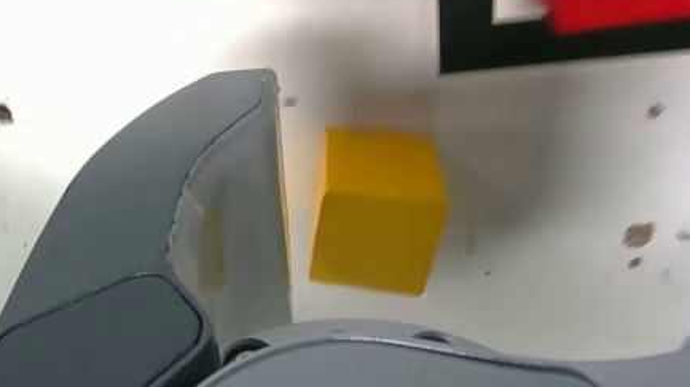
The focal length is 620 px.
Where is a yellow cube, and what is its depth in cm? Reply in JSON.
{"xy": [381, 199], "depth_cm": 19.4}
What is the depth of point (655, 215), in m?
0.24
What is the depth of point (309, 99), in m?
0.22
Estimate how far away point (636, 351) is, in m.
0.27
